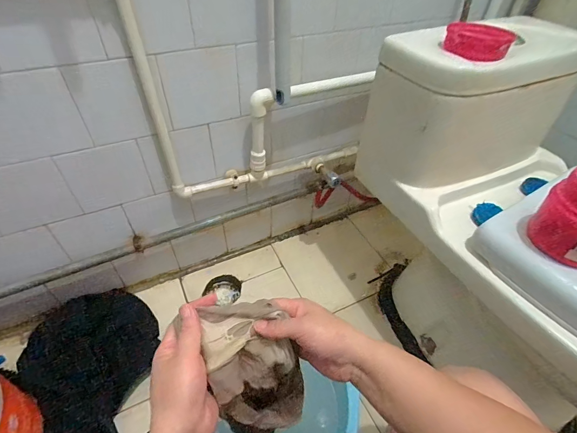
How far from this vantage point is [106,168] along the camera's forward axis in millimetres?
643

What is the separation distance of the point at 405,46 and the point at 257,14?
277 millimetres

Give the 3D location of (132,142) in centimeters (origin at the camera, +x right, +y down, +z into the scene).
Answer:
(-31.8, -14.9, 63.8)

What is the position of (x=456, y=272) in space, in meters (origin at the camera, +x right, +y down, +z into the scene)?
(0.279, 0.093, 0.529)

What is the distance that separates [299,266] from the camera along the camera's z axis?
0.965m

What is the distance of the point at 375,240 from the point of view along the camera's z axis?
1068 mm

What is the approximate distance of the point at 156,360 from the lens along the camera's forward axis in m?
0.303

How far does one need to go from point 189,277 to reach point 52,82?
1.927ft

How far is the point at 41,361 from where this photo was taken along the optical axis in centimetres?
66.8

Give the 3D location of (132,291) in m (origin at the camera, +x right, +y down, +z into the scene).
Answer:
(-0.430, 0.207, 0.866)

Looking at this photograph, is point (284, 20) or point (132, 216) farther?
point (132, 216)

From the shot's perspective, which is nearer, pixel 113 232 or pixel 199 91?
pixel 199 91

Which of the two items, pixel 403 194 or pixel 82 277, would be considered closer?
pixel 403 194

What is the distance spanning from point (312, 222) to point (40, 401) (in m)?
0.811

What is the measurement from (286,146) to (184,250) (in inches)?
16.65

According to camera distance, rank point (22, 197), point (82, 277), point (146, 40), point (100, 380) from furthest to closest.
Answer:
point (82, 277) → point (100, 380) → point (22, 197) → point (146, 40)

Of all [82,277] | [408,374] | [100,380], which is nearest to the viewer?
[408,374]

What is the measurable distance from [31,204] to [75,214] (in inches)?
3.02

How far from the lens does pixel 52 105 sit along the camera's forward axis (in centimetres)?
53.6

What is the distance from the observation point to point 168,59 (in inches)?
22.56

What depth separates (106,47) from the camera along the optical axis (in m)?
0.515

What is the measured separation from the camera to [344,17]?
0.670 metres

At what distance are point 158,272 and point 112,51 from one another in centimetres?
60.0
